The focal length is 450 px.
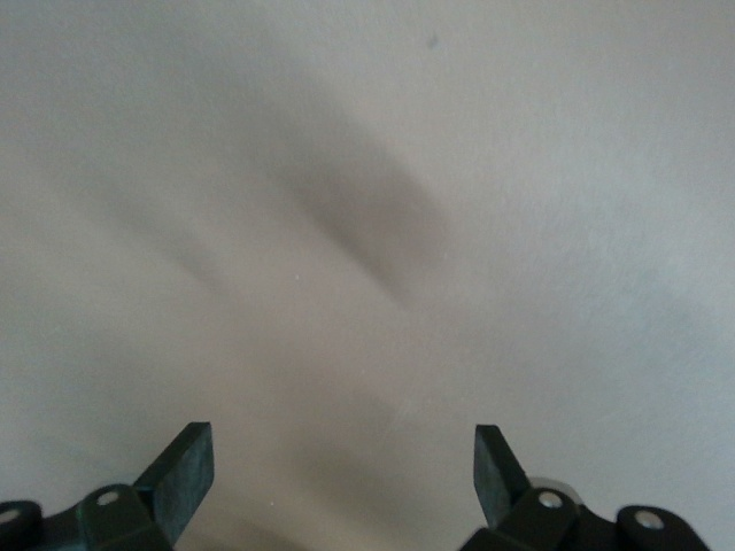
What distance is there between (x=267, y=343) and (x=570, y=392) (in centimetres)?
16.3

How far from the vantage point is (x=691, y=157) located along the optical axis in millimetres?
181

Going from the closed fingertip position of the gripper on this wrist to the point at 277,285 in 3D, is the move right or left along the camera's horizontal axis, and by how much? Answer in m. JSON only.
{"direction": "left", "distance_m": 0.038}

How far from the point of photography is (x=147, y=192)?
0.713ft

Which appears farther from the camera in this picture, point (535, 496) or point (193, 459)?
point (193, 459)

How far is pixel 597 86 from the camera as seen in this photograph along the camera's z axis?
175 mm

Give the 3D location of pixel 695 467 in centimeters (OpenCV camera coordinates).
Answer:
(17.6, 10.2, 23.9)

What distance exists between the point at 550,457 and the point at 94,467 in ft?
0.97

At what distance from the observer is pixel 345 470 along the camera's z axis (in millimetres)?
273

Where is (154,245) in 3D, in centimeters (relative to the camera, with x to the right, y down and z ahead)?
(-11.2, -1.8, 22.8)

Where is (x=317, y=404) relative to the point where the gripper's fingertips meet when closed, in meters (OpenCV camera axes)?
(-0.020, 0.009, 0.091)

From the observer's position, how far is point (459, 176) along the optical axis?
7.71 inches

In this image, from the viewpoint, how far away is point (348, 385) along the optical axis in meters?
0.25

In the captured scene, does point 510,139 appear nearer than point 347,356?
Yes

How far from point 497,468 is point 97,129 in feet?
0.73

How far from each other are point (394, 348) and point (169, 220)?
131 mm

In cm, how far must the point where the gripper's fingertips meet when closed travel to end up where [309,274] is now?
9.0

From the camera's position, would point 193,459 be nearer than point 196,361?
Yes

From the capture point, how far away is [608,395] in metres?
0.23

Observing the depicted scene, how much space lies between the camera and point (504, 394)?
0.24m

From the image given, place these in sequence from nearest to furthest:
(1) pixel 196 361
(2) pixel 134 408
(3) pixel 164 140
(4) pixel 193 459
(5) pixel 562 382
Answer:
(4) pixel 193 459 < (3) pixel 164 140 < (5) pixel 562 382 < (1) pixel 196 361 < (2) pixel 134 408

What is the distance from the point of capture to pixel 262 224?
21.6 cm

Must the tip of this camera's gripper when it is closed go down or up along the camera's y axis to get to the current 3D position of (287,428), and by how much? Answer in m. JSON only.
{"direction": "down", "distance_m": 0.026}

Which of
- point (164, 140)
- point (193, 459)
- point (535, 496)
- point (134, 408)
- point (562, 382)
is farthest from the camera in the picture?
point (134, 408)

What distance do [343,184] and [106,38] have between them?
120 millimetres

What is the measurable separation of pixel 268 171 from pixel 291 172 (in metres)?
0.01

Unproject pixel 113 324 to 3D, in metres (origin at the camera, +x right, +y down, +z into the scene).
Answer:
(-0.147, 0.025, 0.251)
